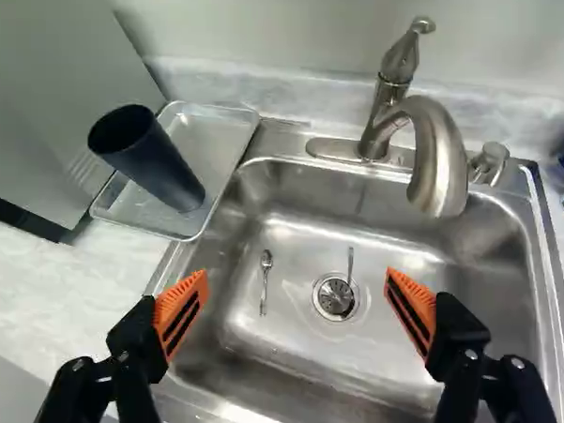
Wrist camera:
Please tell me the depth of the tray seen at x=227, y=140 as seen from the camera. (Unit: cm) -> About 50.6cm.
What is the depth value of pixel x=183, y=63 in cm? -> About 50.2cm.
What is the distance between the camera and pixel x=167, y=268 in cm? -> About 37.9cm.
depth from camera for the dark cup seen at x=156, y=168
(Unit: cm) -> About 31.8cm.
